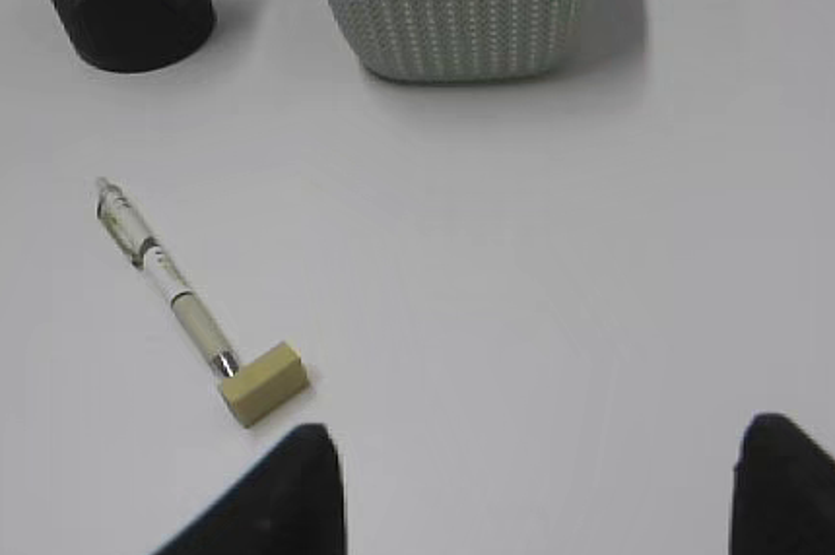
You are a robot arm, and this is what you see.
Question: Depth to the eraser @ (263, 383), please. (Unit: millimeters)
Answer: 370

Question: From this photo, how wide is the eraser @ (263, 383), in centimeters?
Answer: 3

